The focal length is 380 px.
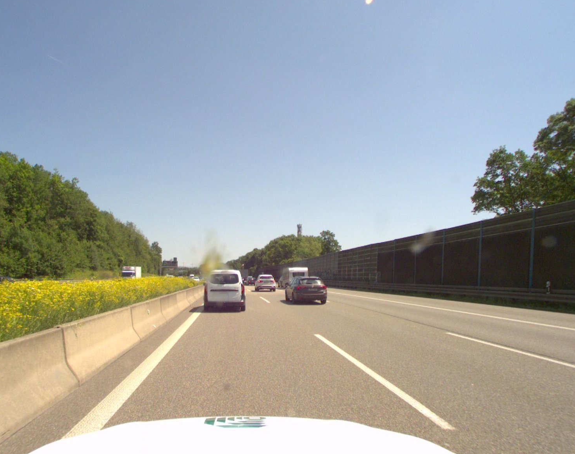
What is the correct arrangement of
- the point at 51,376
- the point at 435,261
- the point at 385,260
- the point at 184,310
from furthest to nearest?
the point at 385,260 > the point at 435,261 > the point at 184,310 > the point at 51,376

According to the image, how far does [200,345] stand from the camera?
7.97 metres

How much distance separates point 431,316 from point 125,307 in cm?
1112

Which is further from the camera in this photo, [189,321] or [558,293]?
[558,293]

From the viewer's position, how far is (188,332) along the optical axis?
32.2 ft

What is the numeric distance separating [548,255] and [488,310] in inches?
226

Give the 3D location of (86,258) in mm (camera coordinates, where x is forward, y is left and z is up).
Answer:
(68184, 39112, -5853)

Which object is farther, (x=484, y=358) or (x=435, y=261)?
(x=435, y=261)

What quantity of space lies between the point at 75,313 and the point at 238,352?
10.6 feet

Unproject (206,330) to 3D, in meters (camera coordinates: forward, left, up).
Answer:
(10.29, 2.35, -2.89)

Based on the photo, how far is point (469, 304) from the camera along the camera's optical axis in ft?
68.7

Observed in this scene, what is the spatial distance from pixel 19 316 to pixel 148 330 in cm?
524

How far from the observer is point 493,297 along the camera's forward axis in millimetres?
23525

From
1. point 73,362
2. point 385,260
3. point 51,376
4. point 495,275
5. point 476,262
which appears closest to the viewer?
point 51,376

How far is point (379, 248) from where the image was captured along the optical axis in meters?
41.1

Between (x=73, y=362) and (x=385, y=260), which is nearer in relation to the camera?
(x=73, y=362)

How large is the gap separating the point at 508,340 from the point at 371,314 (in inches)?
231

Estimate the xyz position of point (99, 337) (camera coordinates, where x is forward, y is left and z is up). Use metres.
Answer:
(5.94, 3.25, -1.86)

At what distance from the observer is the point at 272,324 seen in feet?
38.0

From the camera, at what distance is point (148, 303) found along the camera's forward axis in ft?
32.2

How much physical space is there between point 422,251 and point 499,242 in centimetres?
859

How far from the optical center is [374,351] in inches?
299

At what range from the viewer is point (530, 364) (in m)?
6.78
